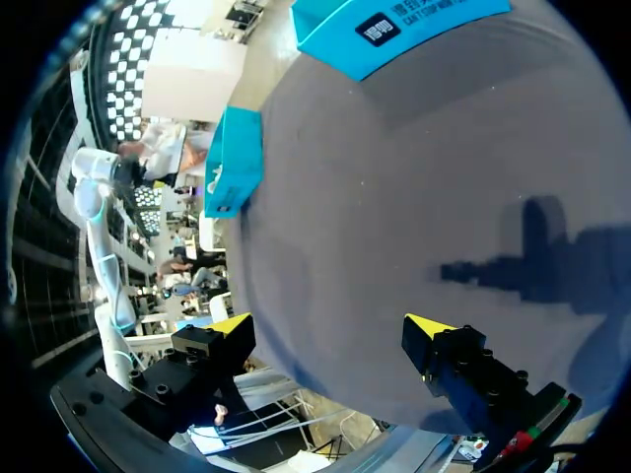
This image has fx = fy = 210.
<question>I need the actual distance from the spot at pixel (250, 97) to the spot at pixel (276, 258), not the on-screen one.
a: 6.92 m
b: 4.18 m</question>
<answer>b: 4.18 m</answer>
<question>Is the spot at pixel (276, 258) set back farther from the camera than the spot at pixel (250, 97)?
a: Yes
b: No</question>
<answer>b: No</answer>
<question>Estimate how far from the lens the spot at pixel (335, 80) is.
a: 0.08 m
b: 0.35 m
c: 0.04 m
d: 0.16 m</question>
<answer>b: 0.35 m</answer>
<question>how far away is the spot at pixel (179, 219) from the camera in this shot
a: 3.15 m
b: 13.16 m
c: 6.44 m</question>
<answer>c: 6.44 m</answer>
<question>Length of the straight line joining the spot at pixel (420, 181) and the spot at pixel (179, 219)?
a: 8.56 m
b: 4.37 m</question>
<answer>a: 8.56 m</answer>
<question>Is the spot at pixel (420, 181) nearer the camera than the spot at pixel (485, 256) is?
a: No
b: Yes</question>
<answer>a: No</answer>
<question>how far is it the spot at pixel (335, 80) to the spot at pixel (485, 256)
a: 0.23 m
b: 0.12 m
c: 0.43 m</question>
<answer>c: 0.43 m</answer>
